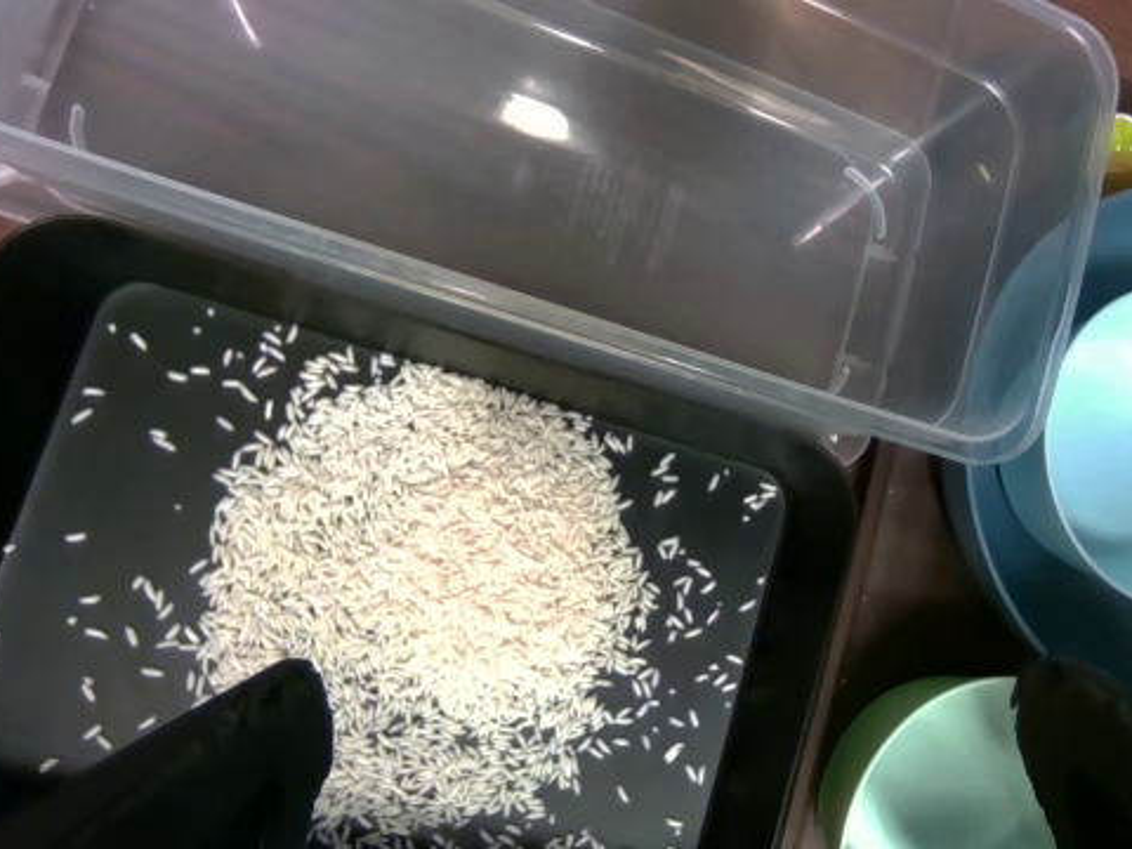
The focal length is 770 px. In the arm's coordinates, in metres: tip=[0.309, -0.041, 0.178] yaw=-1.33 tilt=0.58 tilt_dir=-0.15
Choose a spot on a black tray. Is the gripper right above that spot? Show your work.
Black tray: pixel (62, 267)
Spot straight below the gripper: (541, 559)
Error right in the picture ≈ -0.149 m
Error up in the picture ≈ 0.092 m
Picture right, in the arm's axes = (cos(yaw), sin(yaw)) = (cos(-1.33), sin(-1.33)) = (0.238, -0.971)
Picture up, in the arm's axes = (-sin(yaw), cos(yaw)) = (0.971, 0.238)
Move = error right · picture right + error up · picture up = -0.149 · (0.238, -0.971) + 0.092 · (0.971, 0.238) = (0.054, 0.167) m
Goal = tip + move = (0.309, -0.041) + (0.054, 0.167) = (0.363, 0.126) m
Distance to move = √(0.054² + 0.167²) = 0.176 m
Lined up (within 0.02 m)? 0.176 ≥ 0.02, so no
